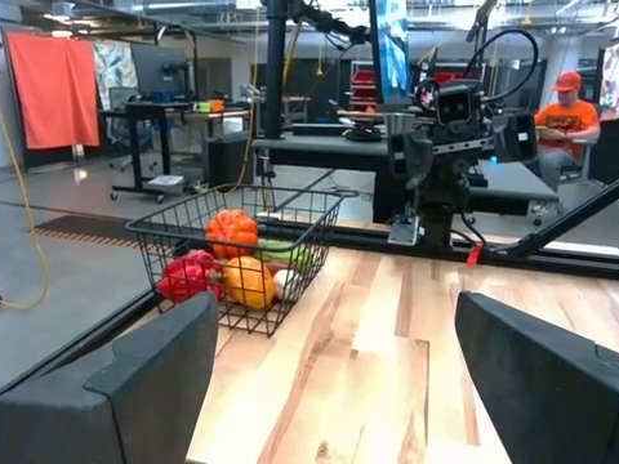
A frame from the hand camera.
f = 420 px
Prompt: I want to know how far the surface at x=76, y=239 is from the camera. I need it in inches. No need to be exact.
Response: 126 in

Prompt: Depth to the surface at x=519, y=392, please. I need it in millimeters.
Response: 81 mm

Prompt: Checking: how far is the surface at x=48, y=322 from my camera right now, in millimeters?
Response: 2086 mm

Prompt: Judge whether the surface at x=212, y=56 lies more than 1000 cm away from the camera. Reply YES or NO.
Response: NO

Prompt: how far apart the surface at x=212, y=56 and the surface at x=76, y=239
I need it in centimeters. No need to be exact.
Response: 316 cm

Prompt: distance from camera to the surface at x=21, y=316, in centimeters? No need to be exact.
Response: 214 cm

